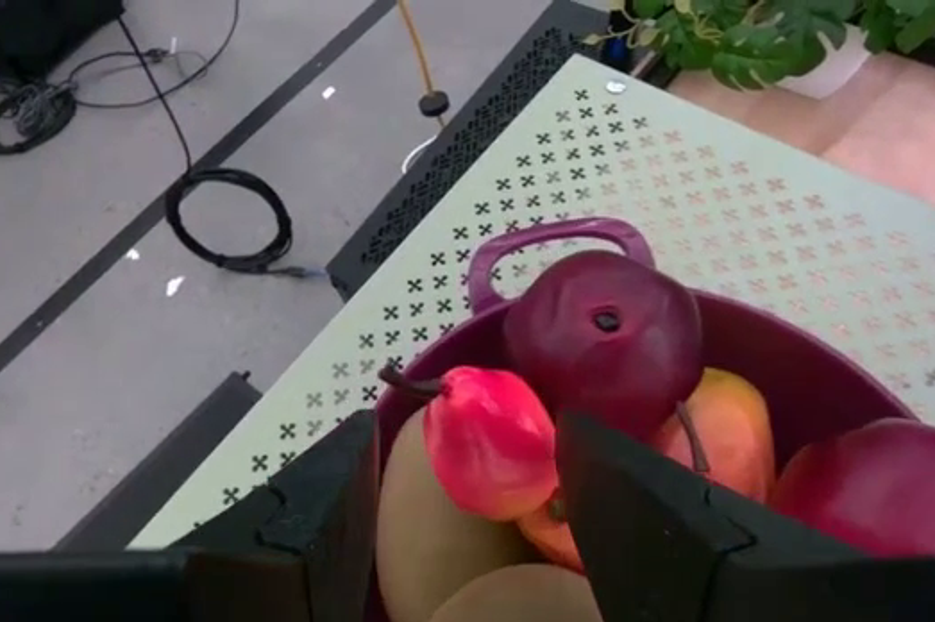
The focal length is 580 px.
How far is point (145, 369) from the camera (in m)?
1.398
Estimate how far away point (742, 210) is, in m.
0.238
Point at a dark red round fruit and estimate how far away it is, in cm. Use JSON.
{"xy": [603, 340], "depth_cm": 11.7}
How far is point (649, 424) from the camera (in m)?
0.123
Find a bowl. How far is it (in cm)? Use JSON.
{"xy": [835, 365], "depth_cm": 14.1}
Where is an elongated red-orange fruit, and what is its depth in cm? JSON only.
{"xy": [494, 438], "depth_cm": 10.6}
